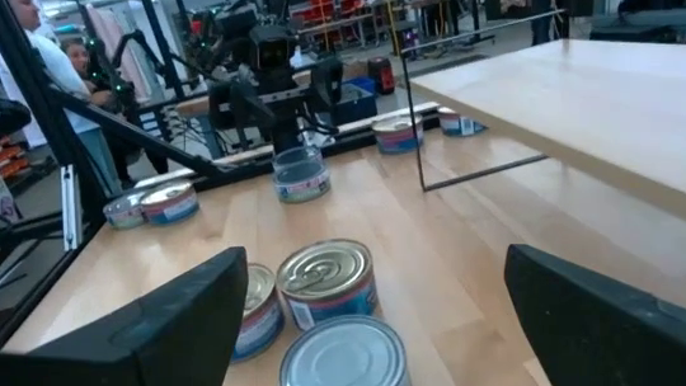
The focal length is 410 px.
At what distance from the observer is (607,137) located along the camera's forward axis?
0.249 m

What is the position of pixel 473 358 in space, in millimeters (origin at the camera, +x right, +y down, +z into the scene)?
(90, 115, 284)

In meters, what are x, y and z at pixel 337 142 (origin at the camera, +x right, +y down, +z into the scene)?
(-0.010, -0.087, 0.717)

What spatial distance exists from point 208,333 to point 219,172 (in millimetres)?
663

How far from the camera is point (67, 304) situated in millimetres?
462

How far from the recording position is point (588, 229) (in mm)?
382

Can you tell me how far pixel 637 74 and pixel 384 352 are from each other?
1.004 feet

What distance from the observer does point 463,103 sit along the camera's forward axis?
374mm

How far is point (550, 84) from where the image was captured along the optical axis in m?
0.370

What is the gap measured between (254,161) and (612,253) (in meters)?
0.557

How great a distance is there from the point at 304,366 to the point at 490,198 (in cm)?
29.3

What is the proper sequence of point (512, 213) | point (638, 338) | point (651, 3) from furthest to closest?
point (651, 3), point (512, 213), point (638, 338)

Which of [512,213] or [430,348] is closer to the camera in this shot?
[430,348]

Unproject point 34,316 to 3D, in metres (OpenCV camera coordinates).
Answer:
(-0.349, 0.140, 0.451)

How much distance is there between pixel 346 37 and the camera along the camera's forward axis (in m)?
3.662

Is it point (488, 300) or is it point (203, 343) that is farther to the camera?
point (488, 300)

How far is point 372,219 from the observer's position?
487 mm

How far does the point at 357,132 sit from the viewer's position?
754 mm

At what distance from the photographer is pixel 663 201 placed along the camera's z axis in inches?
7.49

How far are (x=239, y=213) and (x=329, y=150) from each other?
208mm

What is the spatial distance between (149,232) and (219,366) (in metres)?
0.572

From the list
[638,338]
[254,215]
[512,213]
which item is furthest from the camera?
[254,215]

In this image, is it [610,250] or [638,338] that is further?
[610,250]
